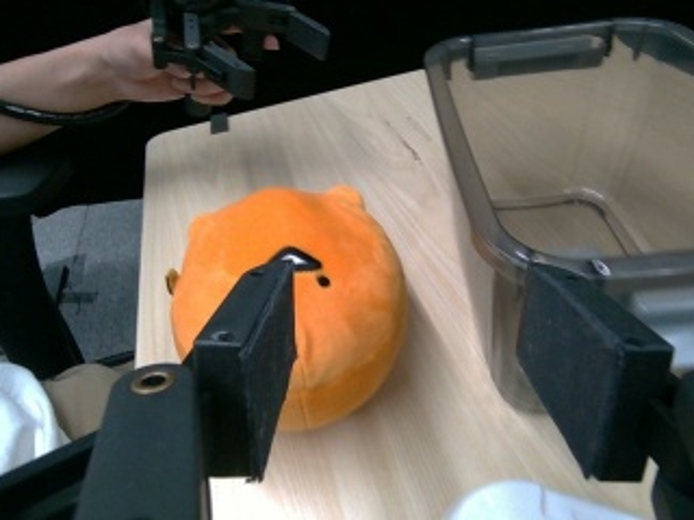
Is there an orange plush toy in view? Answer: yes
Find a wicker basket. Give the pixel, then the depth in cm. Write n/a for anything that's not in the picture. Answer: n/a
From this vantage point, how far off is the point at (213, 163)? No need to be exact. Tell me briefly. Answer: About 50 centimeters from the camera.
